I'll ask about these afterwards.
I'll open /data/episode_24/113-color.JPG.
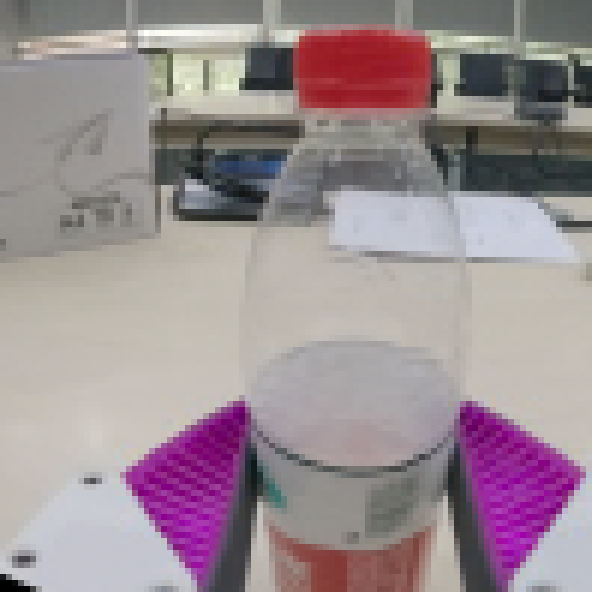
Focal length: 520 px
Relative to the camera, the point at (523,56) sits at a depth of 188.7 in.
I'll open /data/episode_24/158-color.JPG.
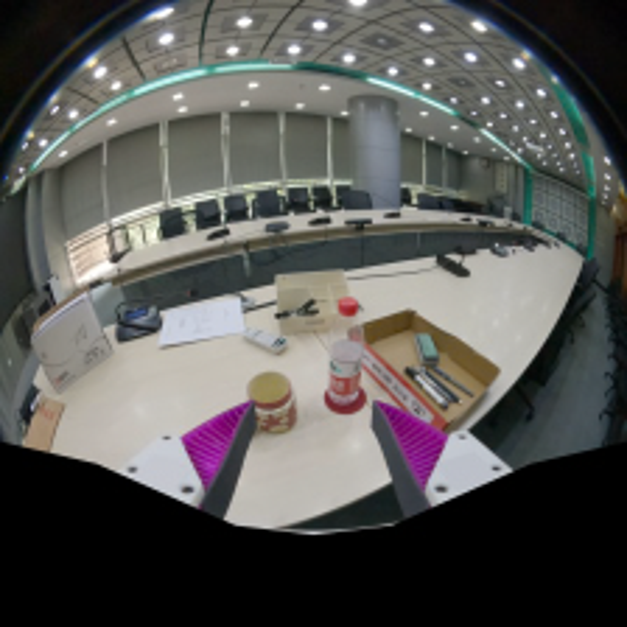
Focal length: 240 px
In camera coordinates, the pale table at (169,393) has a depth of 19.6 in.
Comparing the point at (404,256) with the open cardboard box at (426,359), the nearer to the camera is the open cardboard box at (426,359).
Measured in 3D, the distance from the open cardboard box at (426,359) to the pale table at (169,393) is 25.2 in.
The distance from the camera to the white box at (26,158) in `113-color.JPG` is 20.2 in.
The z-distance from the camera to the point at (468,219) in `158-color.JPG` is 112.0 in.
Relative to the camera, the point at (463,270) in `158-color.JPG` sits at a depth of 40.7 in.
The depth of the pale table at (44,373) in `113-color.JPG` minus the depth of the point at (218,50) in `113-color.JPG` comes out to -165.5 in.
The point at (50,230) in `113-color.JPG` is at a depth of 22.1 in.
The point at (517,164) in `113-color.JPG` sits 74.3 in from the camera.
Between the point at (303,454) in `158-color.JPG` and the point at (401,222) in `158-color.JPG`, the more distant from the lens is the point at (401,222) in `158-color.JPG`.
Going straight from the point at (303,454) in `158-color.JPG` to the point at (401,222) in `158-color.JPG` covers 94.6 in.
